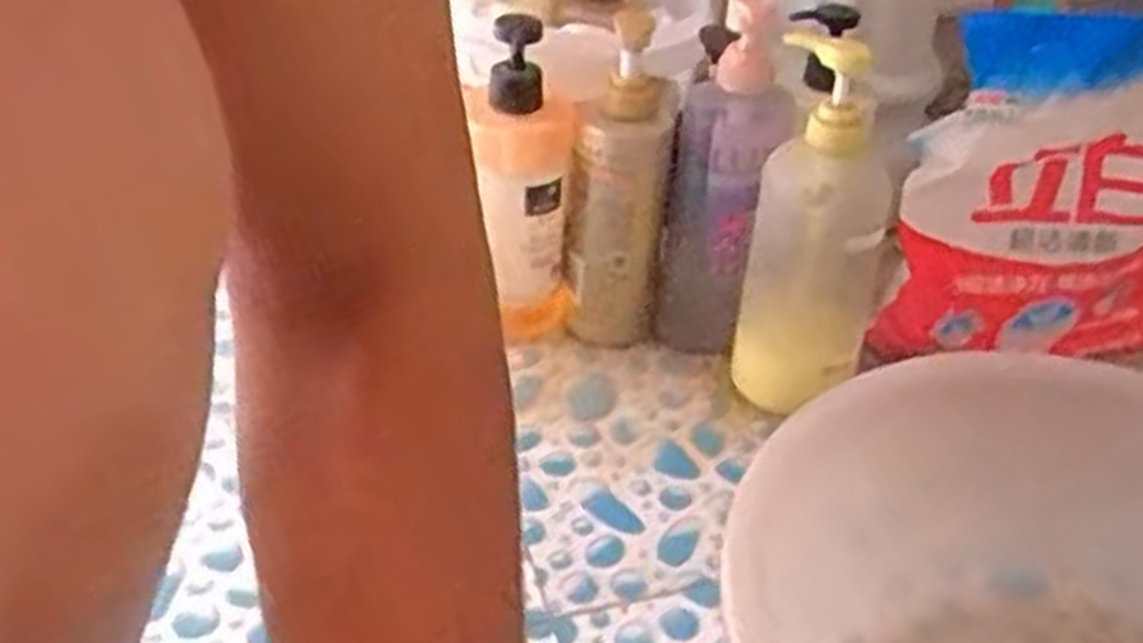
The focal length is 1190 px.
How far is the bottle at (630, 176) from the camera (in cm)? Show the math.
Endpoints: (641, 7), (600, 347)
Physical span ≈ 24.0 cm
Span in pixels = √((641 - 600)² + (347 - 7)²) = 342 px
Depth = focal length · physical span / span in pixels = 1190 · 24.0 / 342 = 83.5 cm
